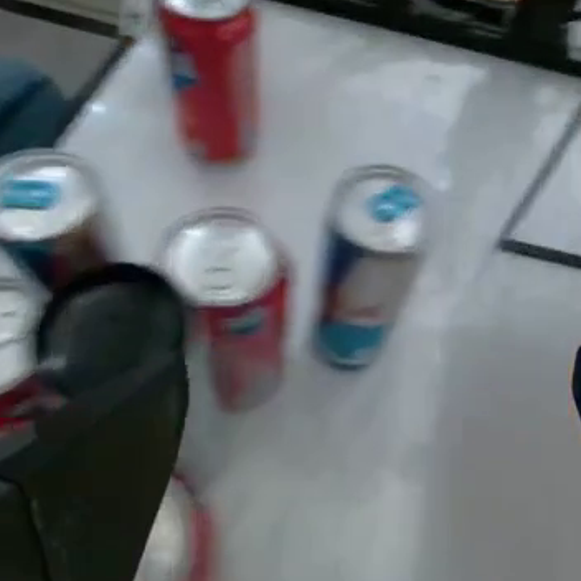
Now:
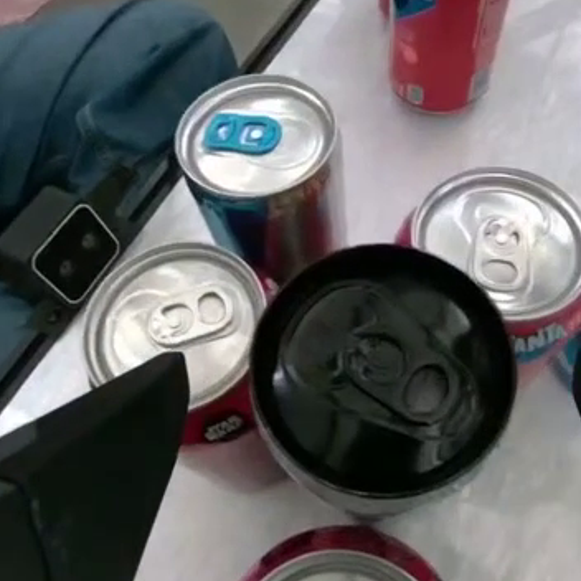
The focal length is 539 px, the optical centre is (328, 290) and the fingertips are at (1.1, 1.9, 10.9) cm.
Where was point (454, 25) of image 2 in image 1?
[215, 99]
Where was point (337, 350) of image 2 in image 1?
[85, 338]
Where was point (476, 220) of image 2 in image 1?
[203, 243]
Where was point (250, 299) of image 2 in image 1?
[33, 313]
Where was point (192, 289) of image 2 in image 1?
out of view
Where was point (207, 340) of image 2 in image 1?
[7, 346]
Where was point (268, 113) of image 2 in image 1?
[46, 177]
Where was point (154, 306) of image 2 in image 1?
out of view
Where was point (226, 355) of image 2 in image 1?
[22, 354]
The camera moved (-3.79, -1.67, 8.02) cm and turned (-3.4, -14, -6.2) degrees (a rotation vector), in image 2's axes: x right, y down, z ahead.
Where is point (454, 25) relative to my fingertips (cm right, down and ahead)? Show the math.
Same point in image 1: (215, 99)
Lens distortion: small
Without the rotation = (215, 99) rotated by (3.4, 14, 6.2) degrees = (370, 61)
Parallax in x = 370 - 454 = -84 px
Pixels from centre = 370 - 328 = 42 px
Depth = (focal length * move right - pixels from centre * move ahead) / parallax = (539 * (-3.79) - 42 * 8.02) / (-84) = (-2042.81 - 336.84) / (-84) = -2379.65 / (-84) = 28.3 cm
Right of the camera = (x - centre x) * depth / focal length = (454 - 328) * 28.3 / 539 = 6.6 cm
Down from the camera = (y - centre y) * depth / focal length = (25 - 290) * 28.3 / 539 = -13.9 cm
Offset = (right, down, depth) - fingertips = (6.6, -13.9, 28.3) - (1.1, 1.9, 10.9) = (5.5, -15.8, 17.4) cm
Would the fingertips close on that exact spot? no
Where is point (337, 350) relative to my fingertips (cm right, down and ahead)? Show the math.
Same point in image 1: (85, 338)
Lens distortion: small
Without the rotation = (85, 338) rotated by (3.4, 14, 6.2) degrees = (229, 286)
Parallax in x = 229 - 337 = -108 px
Pixels from centre = 229 - 328 = -99 px
Depth = (focal length * move right - pixels from centre * move ahead) / parallax = (539 * (-3.79) - (-99) * 8.02) / (-108) = (-2042.81 - (-793.98)) / (-108) = -1248.83 / (-108) = 11.6 cm
Right of the camera = (x - centre x) * depth / focal length = (337 - 328) * 11.6 / 539 = 0.2 cm
Down from the camera = (y - centre y) * depth / focal length = (350 - 290) * 11.6 / 539 = 1.3 cm
Offset = (right, down, depth) - fingertips = (0.2, 1.3, 11.6) - (1.1, 1.9, 10.9) = (-0.9, -0.6, 0.7) cm
Would the fingertips close on that exact spot? maybe
